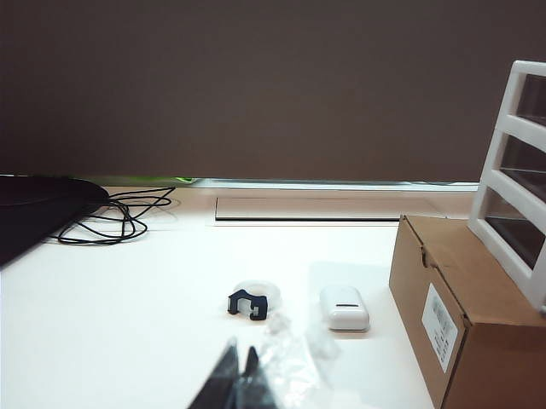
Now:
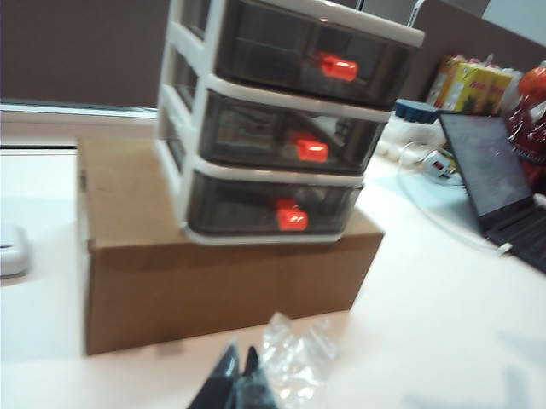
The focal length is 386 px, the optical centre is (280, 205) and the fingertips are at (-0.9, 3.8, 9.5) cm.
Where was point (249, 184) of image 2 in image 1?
out of view
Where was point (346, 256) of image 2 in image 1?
out of view
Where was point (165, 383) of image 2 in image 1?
out of view
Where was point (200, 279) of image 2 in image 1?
out of view
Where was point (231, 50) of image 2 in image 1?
out of view
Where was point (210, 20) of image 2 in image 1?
out of view
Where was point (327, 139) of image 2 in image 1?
out of view
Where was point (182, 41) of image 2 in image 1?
[526, 130]
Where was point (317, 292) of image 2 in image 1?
out of view
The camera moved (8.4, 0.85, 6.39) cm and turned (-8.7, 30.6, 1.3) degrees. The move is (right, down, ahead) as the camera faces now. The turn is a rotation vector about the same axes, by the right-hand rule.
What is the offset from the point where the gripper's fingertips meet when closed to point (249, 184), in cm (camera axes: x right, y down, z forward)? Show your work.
Same point in image 1: out of view, so can't triangulate
Depth ≈ 25.6 cm
Right of the camera = (x − centre x) × depth ÷ focal length = (249 − 280) × 25.6 ÷ 386 = -2.1 cm
Down from the camera = (y − centre y) × depth ÷ focal length = (184 − 205) × 25.6 ÷ 386 = -1.4 cm
Offset = (right, down, depth) − fingertips = (-2.1, -1.4, 25.6) − (-0.9, 3.8, 9.5) = (-1.2, -5.2, 16.1) cm
Would closing now pinch that exact spot? no
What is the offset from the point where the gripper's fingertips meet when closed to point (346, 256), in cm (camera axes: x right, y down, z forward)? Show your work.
Same point in image 1: out of view, so can't triangulate
Depth ≈ 34.2 cm
Right of the camera = (x − centre x) × depth ÷ focal length = (346 − 280) × 34.2 ÷ 386 = 5.8 cm
Down from the camera = (y − centre y) × depth ÷ focal length = (256 − 205) × 34.2 ÷ 386 = 4.5 cm
Offset = (right, down, depth) − fingertips = (5.8, 4.5, 34.2) − (-0.9, 3.8, 9.5) = (6.7, 0.7, 24.7) cm
Would closing now pinch that exact spot? no
